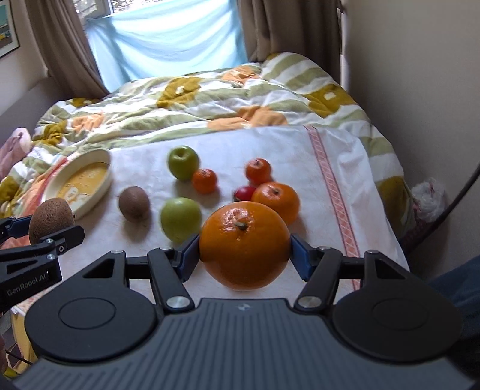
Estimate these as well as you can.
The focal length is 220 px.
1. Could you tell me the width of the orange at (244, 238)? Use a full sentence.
The width of the orange at (244, 238) is 5.1 centimetres.
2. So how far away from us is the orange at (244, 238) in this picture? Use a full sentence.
Seen from the camera, the orange at (244, 238) lies at a depth of 11.4 centimetres.
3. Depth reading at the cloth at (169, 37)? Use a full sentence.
The camera sees the cloth at (169, 37) at a depth of 127.8 centimetres.
